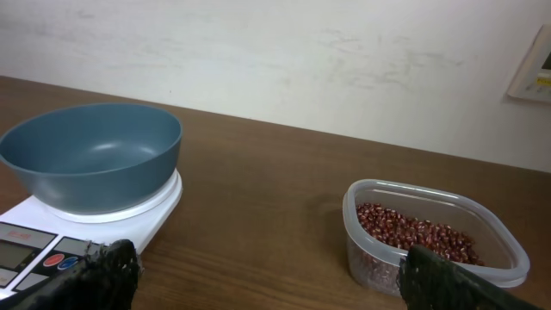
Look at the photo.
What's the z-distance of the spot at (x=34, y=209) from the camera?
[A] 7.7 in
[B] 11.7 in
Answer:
B
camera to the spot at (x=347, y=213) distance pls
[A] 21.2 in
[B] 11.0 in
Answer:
B
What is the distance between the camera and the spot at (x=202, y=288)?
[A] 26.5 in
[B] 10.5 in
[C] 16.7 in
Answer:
B
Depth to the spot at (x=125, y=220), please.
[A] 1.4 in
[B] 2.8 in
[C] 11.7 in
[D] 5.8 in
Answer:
C
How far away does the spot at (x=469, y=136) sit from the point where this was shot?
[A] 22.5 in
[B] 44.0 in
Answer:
A
